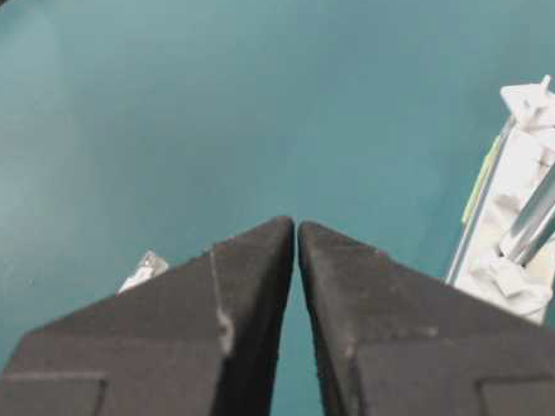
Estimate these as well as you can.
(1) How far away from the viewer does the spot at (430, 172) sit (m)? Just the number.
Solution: 0.345
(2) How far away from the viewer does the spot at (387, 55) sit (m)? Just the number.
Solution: 0.397
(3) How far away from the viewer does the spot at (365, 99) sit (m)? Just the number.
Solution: 0.371
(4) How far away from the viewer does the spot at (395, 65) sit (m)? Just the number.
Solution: 0.392
